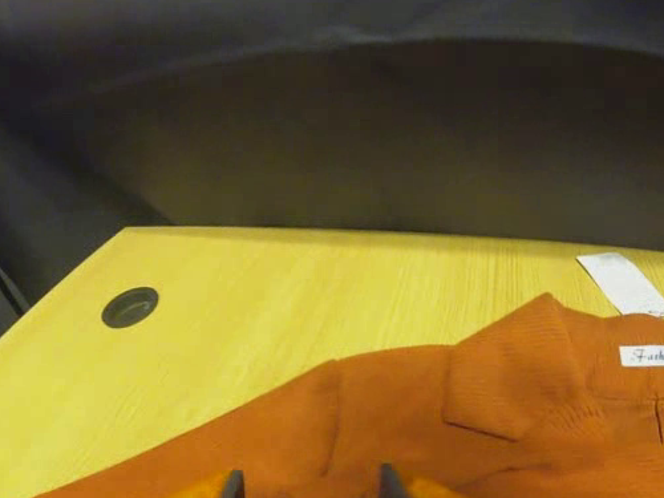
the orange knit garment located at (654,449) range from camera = 14.3 centimeters.
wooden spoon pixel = Not in frame.
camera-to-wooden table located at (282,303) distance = 29.6 centimeters.
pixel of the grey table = No grey table in view.
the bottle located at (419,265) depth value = Not in the image.
